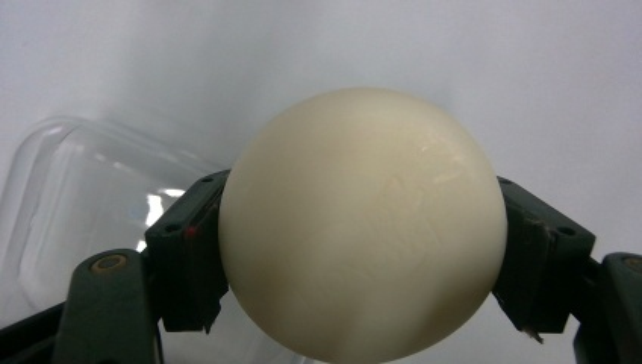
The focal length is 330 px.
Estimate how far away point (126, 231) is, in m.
0.15
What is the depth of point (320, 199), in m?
0.07
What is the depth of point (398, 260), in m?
0.07
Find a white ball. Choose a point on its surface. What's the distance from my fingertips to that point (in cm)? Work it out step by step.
Where the fingertips would meet: at (349, 204), depth ≈ 11.4 cm
White ball: at (362, 223), depth ≈ 6.8 cm
Forward = object depth - fingertip depth = 6.8 - 11.4 = -4.6 cm
Right of the fingertips ≈ -0.1 cm
Down from the fingertips ≈ 0.1 cm
Distance = √(forward² + right² + down²) = √((-4.6)² + (-0.1)² + 0.1²) = 4.6 cm
